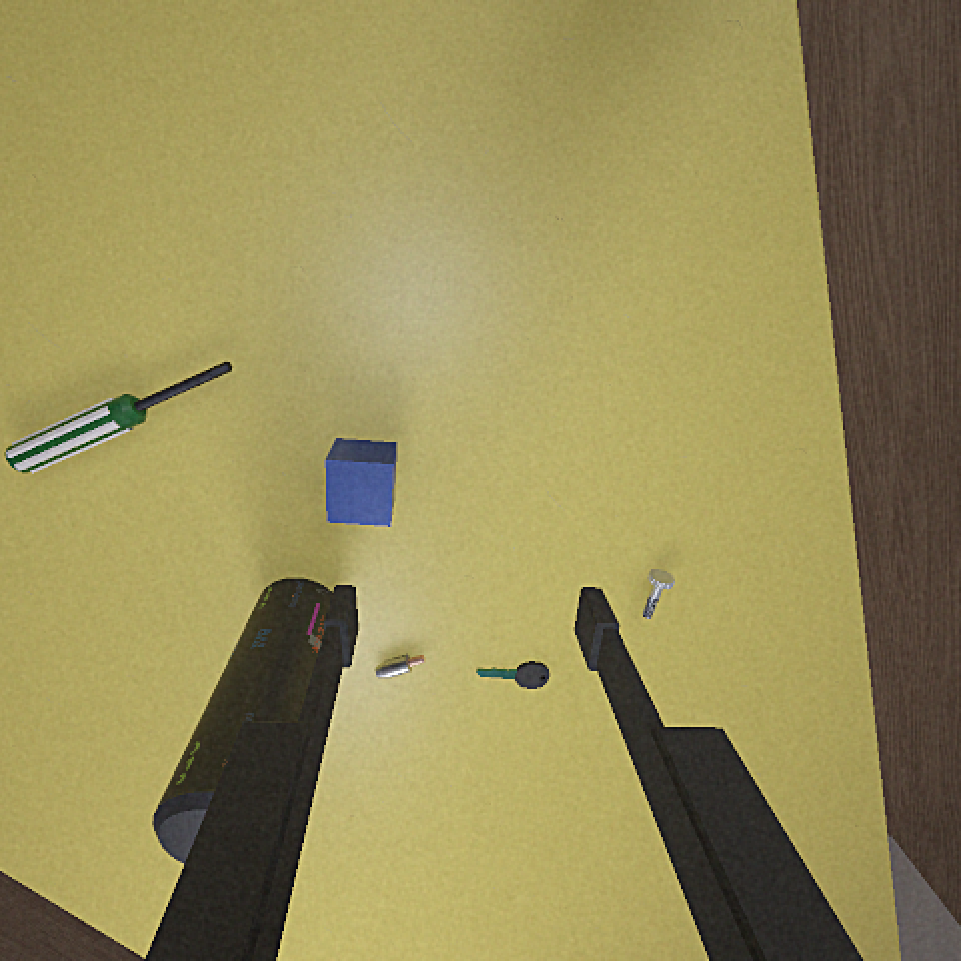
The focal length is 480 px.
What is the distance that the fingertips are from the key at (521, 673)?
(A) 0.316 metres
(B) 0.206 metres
(B)

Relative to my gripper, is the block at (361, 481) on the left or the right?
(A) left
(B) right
(A)

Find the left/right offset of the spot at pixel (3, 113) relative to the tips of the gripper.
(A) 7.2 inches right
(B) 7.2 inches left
(B)

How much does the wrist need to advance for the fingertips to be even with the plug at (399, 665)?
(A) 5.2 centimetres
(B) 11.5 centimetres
(B)

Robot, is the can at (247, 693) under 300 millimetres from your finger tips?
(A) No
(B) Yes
(B)

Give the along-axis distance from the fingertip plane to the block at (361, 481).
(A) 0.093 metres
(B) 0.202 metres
(A)

